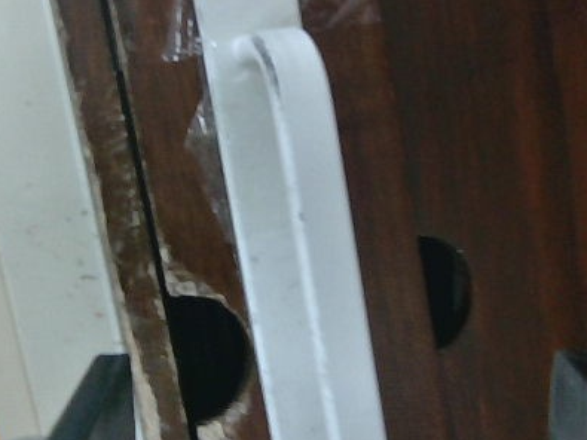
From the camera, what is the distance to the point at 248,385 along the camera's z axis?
8.01 inches

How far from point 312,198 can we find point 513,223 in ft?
0.31

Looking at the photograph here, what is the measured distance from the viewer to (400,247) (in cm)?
21.3

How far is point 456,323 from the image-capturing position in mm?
229

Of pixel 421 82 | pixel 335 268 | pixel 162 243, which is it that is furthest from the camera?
pixel 421 82

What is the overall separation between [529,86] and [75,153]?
0.478ft

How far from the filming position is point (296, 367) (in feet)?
0.65

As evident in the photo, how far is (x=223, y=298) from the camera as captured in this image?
7.78 inches

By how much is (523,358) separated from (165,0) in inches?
6.44

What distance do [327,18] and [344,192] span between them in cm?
5.9

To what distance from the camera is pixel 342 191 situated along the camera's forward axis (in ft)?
0.55

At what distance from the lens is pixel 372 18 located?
7.99 inches

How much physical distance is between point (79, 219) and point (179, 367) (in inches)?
1.98

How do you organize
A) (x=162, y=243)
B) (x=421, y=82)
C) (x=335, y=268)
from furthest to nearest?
(x=421, y=82)
(x=162, y=243)
(x=335, y=268)

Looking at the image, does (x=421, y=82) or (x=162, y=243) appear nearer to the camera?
(x=162, y=243)

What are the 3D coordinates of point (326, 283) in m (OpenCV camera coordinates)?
(0.008, 0.015, 0.169)

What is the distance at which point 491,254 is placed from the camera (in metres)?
0.23

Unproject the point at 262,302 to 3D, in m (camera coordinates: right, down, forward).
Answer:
(-0.009, 0.023, 0.194)

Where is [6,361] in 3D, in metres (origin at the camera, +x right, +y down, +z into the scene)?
(-0.078, 0.039, 0.191)

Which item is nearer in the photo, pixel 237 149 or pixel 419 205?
pixel 237 149

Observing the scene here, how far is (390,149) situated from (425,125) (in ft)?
0.06

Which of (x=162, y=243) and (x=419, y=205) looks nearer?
(x=162, y=243)

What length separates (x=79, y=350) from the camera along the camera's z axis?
0.20 m
